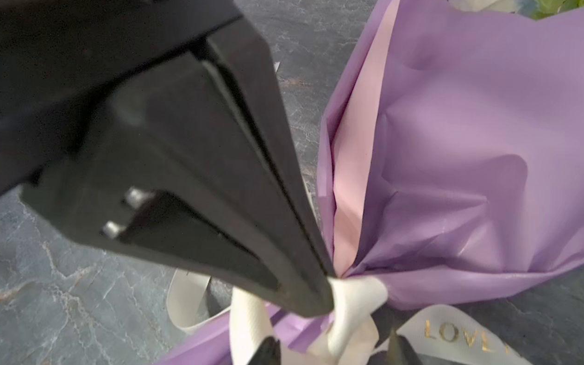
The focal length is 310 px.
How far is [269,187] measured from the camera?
0.265 feet

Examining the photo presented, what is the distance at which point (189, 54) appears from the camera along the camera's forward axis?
0.068m

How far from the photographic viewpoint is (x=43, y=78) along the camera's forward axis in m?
0.051

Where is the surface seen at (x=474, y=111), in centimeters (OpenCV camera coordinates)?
(9.3, -3.3, 14.6)

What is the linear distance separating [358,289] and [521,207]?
0.093 meters

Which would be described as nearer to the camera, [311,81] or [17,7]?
[17,7]

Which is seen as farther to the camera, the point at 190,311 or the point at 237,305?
the point at 190,311

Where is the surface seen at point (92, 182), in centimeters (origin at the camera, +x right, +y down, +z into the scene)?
(-4.1, 0.0, 7.1)

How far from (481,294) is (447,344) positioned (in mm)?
31

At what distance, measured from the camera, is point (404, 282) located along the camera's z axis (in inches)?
5.96

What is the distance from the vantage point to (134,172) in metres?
0.066

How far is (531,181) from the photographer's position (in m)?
0.122

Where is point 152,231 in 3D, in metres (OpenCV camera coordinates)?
(-0.040, 0.013, 0.099)

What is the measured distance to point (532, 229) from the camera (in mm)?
128

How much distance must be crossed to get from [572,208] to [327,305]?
0.115 metres

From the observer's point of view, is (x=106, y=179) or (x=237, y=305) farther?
(x=237, y=305)

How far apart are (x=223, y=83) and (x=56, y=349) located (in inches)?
11.61

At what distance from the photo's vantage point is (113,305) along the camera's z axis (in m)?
0.275

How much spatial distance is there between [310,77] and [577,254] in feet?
0.900

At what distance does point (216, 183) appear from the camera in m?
0.069

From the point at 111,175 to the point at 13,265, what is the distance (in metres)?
0.356

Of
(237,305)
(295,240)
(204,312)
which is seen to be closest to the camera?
(295,240)

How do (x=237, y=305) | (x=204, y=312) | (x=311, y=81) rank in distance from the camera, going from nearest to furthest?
1. (x=237, y=305)
2. (x=204, y=312)
3. (x=311, y=81)
